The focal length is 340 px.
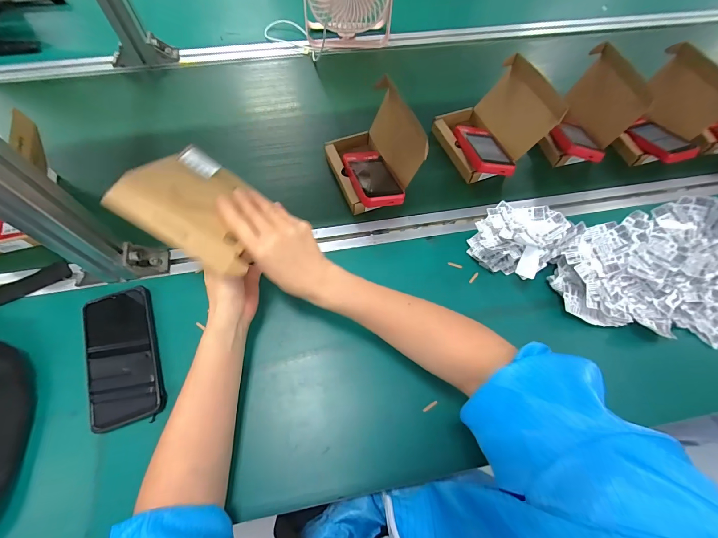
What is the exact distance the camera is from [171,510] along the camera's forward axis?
284mm

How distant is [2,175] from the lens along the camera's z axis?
0.922 ft

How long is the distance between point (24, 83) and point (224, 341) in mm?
641

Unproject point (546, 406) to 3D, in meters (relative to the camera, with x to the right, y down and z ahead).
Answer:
(0.141, 0.103, 0.253)

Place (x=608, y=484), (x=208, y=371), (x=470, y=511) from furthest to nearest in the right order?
(x=208, y=371) > (x=470, y=511) > (x=608, y=484)

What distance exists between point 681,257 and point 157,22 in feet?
4.750

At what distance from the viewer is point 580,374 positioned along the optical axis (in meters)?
0.274

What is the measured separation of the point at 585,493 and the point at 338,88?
786 millimetres

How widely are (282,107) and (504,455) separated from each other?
25.05 inches

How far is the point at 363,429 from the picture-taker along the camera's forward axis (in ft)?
1.350

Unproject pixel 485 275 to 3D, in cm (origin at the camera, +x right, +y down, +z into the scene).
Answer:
(18.5, 0.9, 49.1)

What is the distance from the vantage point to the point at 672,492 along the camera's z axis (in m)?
0.190

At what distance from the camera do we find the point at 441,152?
0.601 metres

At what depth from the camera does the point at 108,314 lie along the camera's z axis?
0.428 m

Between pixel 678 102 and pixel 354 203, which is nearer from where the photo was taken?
pixel 354 203

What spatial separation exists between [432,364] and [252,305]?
0.219 meters

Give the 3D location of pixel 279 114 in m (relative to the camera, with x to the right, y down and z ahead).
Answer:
(-0.148, -0.288, 0.628)

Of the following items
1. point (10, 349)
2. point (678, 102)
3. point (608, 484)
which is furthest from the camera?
point (678, 102)

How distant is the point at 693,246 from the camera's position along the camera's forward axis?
0.428m

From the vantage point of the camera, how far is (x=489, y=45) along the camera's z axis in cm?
74.3

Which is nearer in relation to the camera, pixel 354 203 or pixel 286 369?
pixel 286 369

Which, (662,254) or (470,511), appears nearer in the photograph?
(470,511)

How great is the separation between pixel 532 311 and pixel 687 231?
0.208m
